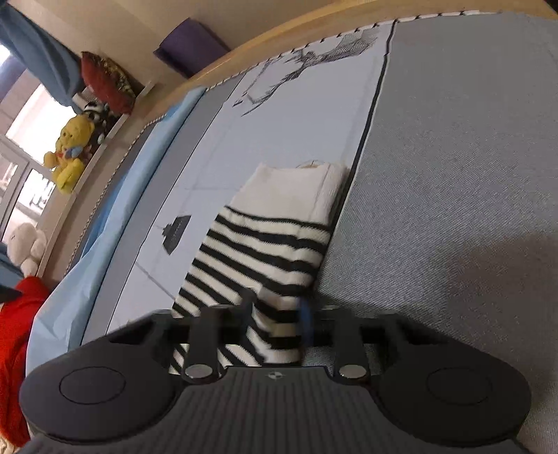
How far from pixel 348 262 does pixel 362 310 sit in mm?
31

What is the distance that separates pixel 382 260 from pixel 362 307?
0.028 m

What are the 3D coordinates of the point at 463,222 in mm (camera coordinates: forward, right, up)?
(112, 99, 7)

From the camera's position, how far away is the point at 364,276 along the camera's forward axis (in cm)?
13.8

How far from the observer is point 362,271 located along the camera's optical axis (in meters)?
0.140

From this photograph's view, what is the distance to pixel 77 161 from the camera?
2.777 feet

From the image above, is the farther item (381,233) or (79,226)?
(79,226)

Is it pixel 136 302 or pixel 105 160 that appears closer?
pixel 136 302

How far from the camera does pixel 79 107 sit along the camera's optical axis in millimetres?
1039

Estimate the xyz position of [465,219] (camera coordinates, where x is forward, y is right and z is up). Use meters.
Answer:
(0.112, 0.100, 0.008)

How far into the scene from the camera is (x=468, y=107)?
13.3 cm

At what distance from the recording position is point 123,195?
56.5 centimetres

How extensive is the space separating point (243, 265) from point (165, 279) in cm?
15.1

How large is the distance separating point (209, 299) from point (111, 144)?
1086 mm

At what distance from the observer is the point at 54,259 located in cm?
80.6

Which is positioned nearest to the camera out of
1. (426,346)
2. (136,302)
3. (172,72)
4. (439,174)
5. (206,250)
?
(426,346)

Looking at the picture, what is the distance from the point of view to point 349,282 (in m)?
0.142
